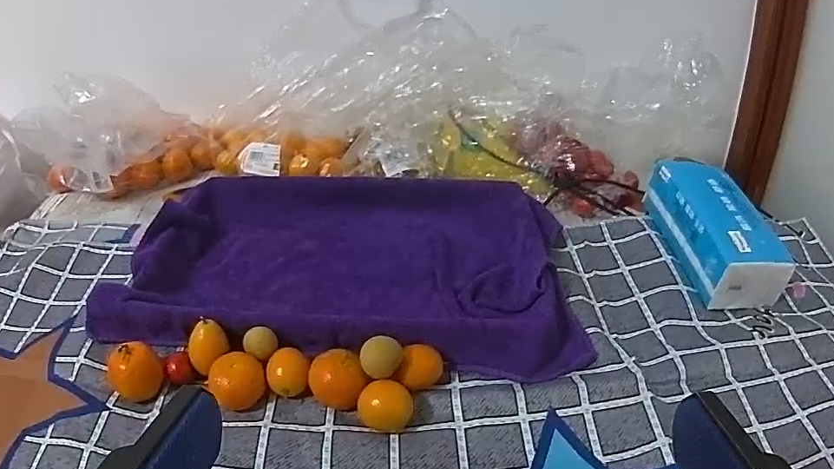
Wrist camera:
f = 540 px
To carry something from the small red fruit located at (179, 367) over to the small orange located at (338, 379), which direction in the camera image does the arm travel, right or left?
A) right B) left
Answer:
A)
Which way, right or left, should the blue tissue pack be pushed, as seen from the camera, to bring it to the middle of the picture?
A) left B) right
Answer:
A)
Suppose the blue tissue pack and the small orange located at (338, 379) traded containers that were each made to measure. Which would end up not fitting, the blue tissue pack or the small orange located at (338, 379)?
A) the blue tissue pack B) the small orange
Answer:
A)
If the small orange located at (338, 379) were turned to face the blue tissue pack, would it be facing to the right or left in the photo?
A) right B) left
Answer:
A)
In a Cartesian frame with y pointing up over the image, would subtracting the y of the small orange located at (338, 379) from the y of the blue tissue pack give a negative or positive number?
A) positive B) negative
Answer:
A)
